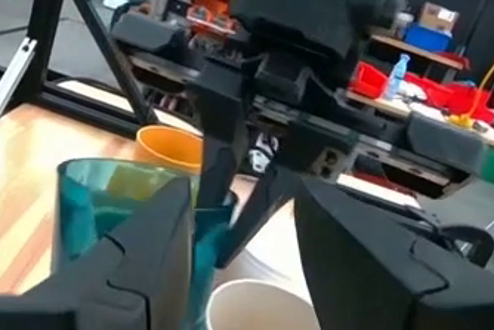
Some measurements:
end effector lateral offset to the orange cup seen at (166, 138):
Left 40 mm.
the orange cup seen at (166, 138) distance along gripper axis:
328 mm.
